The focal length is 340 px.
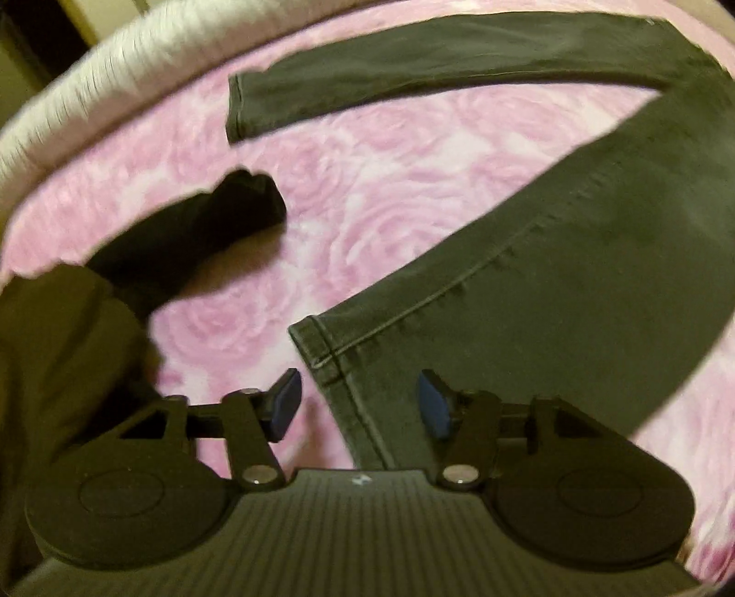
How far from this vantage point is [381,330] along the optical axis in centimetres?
19.3

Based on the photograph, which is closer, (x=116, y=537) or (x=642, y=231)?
(x=116, y=537)

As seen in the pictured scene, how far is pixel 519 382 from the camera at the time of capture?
16.9cm

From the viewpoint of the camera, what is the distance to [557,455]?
0.065 metres

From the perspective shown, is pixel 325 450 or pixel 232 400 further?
pixel 325 450

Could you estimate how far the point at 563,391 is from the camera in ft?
0.529

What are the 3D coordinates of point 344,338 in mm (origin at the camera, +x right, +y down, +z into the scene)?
(-12, 17, 194)

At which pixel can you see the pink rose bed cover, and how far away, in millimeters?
[367,193], 258 millimeters

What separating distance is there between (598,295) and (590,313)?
0.57 inches

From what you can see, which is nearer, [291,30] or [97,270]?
[97,270]

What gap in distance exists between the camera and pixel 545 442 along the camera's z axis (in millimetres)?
71

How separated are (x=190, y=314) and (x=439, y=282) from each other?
18.6 centimetres

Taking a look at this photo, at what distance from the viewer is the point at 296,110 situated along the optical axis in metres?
0.316

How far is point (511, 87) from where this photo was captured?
280 mm

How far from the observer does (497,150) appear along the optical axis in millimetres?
251

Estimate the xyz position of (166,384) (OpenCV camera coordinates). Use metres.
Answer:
(-0.148, 0.057, 0.223)

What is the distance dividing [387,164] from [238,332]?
174 millimetres

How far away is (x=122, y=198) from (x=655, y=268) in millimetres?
532
